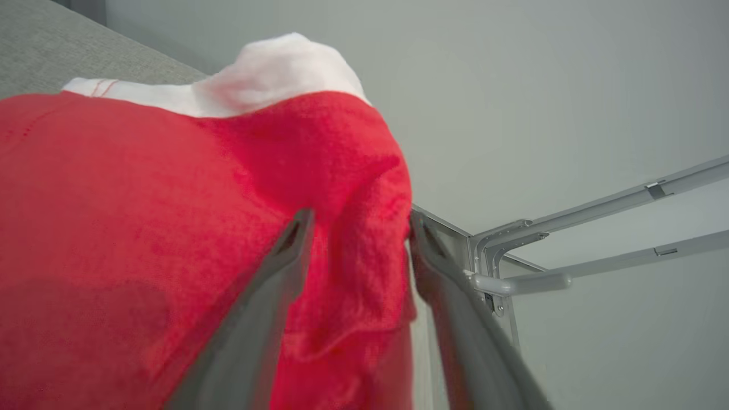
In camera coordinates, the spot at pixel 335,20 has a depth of 36.0 centimetres.
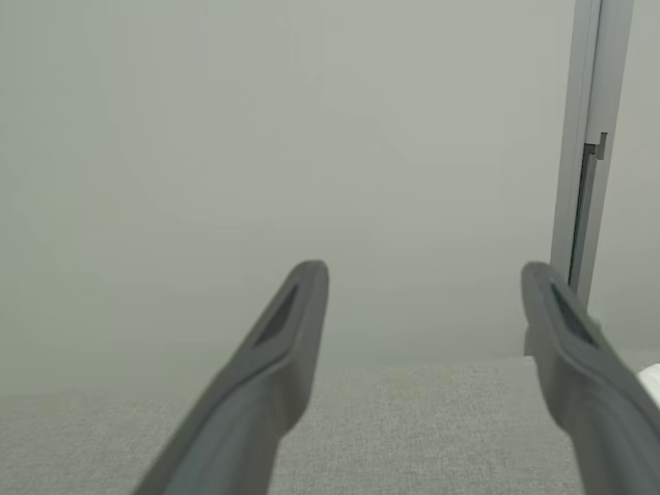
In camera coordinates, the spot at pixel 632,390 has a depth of 6.4 centimetres.
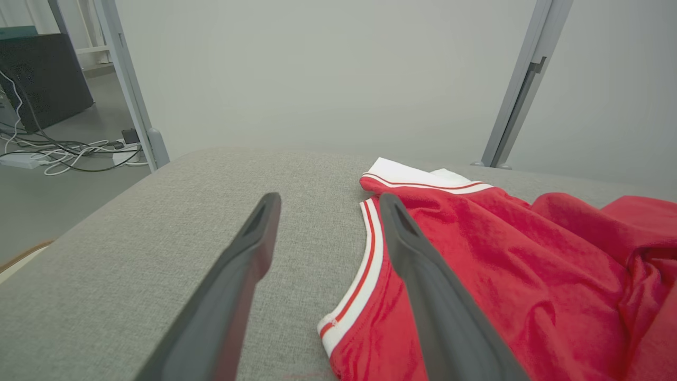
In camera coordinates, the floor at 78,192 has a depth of 88.9 centimetres.
